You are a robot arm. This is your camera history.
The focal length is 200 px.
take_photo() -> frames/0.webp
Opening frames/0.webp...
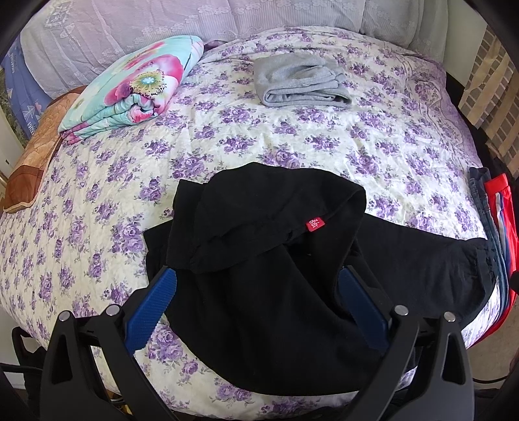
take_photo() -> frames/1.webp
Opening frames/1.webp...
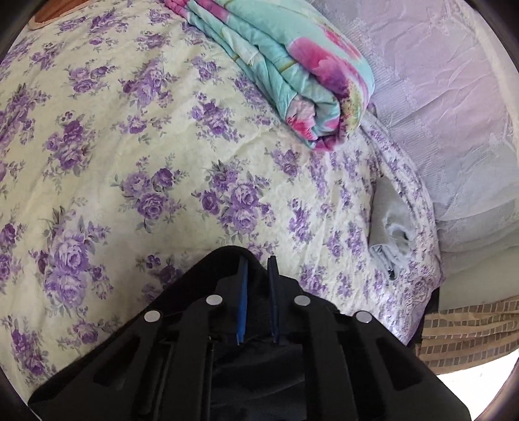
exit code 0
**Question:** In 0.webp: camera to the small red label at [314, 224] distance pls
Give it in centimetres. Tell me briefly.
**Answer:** Roughly 20.9cm.

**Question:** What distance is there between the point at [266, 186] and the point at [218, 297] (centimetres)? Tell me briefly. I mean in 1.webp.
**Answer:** Around 14.7cm, point to point.

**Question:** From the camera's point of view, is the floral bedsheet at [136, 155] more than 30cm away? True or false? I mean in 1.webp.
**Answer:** False

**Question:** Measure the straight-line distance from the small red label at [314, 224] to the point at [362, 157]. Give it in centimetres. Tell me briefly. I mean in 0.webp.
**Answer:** My estimate is 21.1cm.

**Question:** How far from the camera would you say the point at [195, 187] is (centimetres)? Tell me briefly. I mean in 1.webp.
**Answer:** Approximately 16.0cm.

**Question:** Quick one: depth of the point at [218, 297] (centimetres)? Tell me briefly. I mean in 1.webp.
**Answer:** Roughly 7.8cm from the viewpoint.

